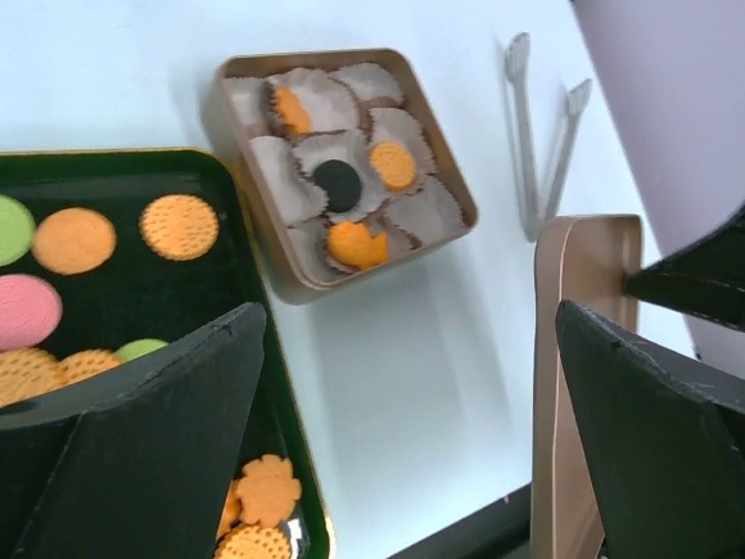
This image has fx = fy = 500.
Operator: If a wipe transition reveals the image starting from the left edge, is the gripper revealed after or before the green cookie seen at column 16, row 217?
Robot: after
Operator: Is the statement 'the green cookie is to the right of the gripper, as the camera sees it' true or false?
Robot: false
